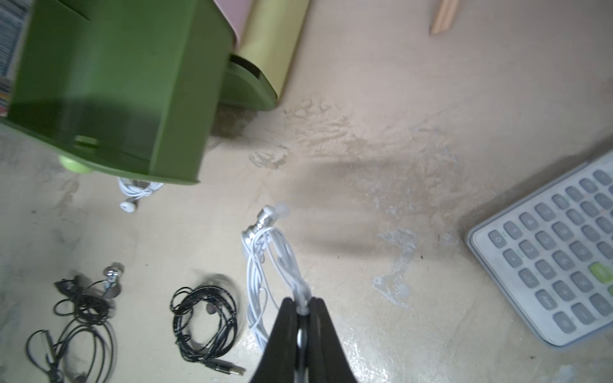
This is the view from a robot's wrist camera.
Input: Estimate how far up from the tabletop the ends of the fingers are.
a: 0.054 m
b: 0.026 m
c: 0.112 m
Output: c: 0.112 m
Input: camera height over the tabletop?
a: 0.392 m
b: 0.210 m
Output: b: 0.210 m
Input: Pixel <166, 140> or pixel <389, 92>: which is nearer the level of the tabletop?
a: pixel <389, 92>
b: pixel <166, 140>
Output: a: pixel <389, 92>
